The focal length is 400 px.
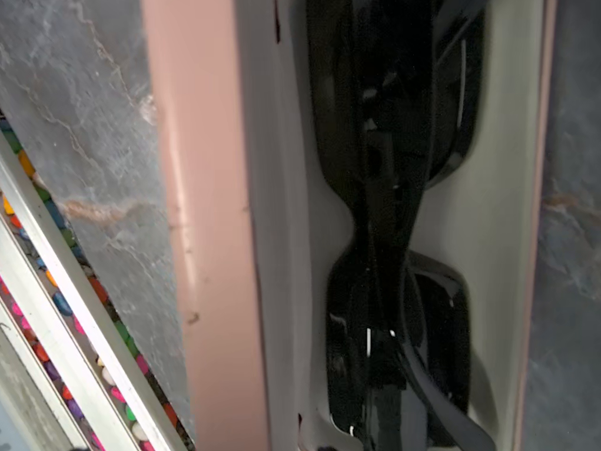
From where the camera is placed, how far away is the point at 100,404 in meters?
0.175

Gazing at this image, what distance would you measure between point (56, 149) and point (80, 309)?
6.9 centimetres

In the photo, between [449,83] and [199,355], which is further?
[449,83]

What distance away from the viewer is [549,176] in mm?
137

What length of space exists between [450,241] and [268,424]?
0.095 metres

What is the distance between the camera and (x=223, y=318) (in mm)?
64

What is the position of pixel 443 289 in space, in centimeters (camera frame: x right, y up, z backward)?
(4.2, -1.9, -14.0)

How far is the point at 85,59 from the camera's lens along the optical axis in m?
0.139

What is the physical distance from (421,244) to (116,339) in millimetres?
132

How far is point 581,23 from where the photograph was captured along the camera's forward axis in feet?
0.420

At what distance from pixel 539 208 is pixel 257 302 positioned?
0.350 ft

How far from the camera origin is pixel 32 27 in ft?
0.454

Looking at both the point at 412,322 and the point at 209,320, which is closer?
the point at 209,320

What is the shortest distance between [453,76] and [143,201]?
109 mm

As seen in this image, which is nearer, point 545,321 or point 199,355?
point 199,355

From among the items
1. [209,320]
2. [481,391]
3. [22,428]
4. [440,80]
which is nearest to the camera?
[209,320]

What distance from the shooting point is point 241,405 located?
0.220 feet

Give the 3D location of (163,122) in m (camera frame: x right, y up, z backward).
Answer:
(-0.021, 0.015, -0.059)

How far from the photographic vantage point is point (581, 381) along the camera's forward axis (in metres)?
0.149

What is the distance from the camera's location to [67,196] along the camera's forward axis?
0.152m

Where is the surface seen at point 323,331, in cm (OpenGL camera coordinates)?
(0.7, -3.7, -15.3)

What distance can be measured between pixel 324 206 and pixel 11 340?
17.1 centimetres

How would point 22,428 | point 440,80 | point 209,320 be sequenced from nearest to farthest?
point 209,320 < point 440,80 < point 22,428
